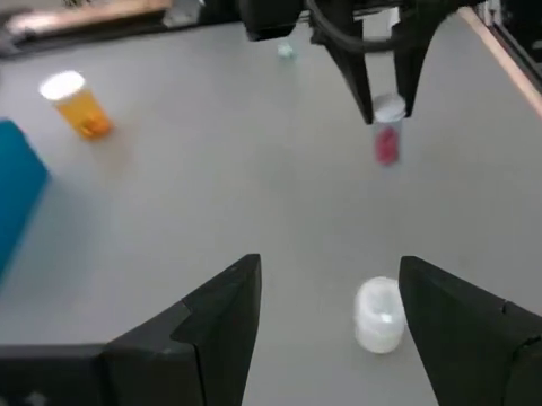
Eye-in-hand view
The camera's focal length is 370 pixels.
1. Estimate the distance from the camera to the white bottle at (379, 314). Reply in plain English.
The white bottle at (379, 314) sits about 21 cm away.
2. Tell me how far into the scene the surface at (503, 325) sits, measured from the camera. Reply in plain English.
About 6 cm from the camera.
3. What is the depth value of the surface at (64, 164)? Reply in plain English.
Depth: 44 cm.
